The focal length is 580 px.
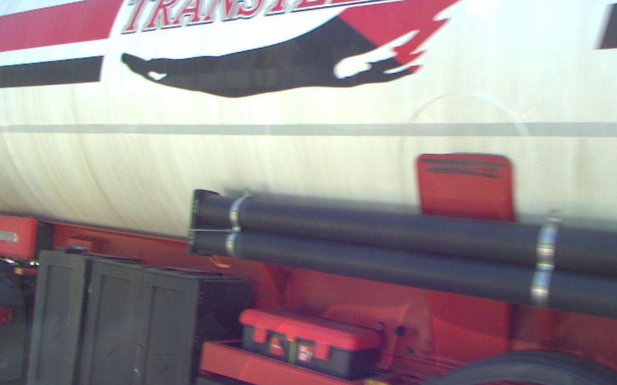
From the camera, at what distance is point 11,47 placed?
4.44 meters

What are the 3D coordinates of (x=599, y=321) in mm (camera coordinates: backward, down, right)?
(-2221, 499, 1171)

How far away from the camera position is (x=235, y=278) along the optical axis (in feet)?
12.0

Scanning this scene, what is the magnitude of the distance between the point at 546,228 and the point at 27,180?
385 centimetres

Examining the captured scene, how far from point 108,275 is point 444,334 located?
2.41 metres

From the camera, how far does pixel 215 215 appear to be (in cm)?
357

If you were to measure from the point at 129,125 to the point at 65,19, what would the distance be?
38.9 inches

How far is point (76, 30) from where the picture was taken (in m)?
3.99

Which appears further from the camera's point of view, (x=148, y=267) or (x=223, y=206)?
(x=148, y=267)

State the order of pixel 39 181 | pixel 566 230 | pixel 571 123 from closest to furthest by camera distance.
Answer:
pixel 571 123
pixel 566 230
pixel 39 181

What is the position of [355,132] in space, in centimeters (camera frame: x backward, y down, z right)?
(-274, -26, 22)

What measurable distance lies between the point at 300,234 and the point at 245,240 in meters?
0.48

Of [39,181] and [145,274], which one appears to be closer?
[145,274]

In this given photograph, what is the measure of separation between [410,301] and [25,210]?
3552 mm

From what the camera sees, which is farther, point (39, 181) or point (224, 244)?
point (39, 181)

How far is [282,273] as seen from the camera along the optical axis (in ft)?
11.3

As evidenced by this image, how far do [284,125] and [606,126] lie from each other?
1510mm

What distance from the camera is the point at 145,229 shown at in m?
4.20

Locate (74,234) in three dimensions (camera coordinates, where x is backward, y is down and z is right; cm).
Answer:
(-426, 30, -166)

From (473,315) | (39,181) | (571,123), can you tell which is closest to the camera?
(571,123)

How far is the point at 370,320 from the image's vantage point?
122 inches

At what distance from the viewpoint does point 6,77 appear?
176 inches

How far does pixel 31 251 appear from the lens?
4985 mm
